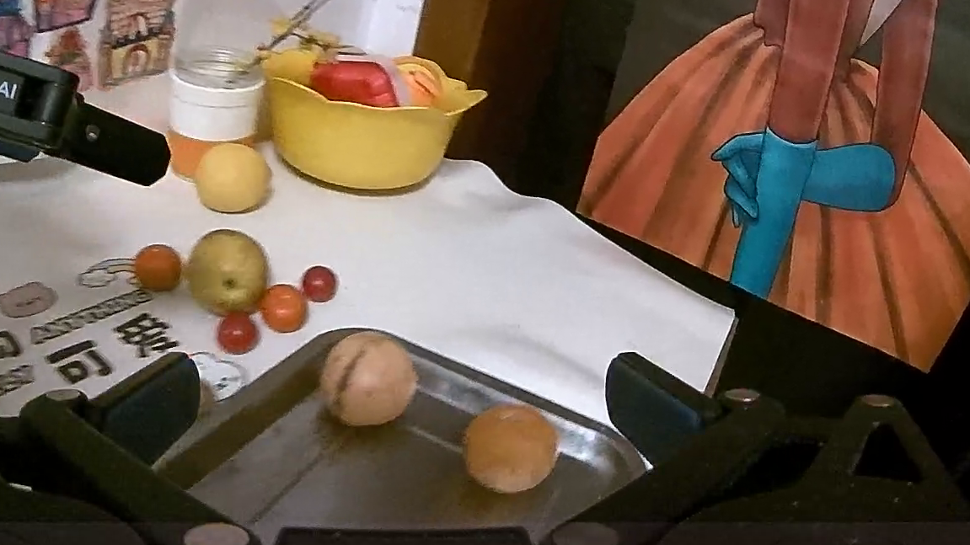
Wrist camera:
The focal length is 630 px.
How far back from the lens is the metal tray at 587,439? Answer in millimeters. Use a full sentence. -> Relative to the camera, the metal tray at 587,439 sits at a depth of 321mm.
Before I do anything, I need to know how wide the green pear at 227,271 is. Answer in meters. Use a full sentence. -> From the image, the width of the green pear at 227,271 is estimated at 0.050m.
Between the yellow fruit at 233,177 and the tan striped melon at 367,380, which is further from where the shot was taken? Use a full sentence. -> Between the yellow fruit at 233,177 and the tan striped melon at 367,380, the one that lies farther from the camera is the yellow fruit.
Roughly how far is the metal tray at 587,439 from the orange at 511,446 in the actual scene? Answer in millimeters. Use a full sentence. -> distance from the metal tray at 587,439 to the orange at 511,446 is roughly 70mm
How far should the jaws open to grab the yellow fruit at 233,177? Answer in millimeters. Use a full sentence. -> The estimated width of the yellow fruit at 233,177 is 63mm.
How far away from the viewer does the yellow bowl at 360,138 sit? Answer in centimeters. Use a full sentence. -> Measured from the camera, the yellow bowl at 360,138 is 53.3cm away.
